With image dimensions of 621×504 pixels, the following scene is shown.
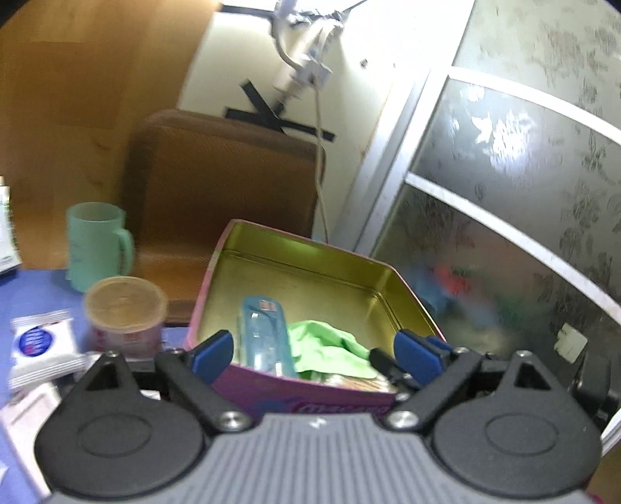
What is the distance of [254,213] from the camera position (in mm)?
488

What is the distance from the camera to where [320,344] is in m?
0.339

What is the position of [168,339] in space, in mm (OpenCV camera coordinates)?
(-162, 80, 276)

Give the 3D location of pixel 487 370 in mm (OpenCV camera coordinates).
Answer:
(60, 37, 85)

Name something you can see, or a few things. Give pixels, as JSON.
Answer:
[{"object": "white packet", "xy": [42, 341]}]

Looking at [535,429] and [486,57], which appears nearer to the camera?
[535,429]

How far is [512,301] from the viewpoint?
1.419 ft

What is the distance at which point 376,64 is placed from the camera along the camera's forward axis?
0.490m

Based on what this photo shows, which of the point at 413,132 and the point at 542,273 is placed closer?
the point at 542,273

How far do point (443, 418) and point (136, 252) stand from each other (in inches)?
17.66

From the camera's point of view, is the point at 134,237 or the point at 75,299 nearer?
the point at 75,299

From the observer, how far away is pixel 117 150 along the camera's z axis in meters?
0.318

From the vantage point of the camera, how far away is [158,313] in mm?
236

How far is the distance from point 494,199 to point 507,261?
0.117 meters

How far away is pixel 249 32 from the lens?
0.327m

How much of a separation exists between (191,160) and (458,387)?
423 mm

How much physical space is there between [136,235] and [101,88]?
0.231 meters

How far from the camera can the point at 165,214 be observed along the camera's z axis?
38.8 centimetres
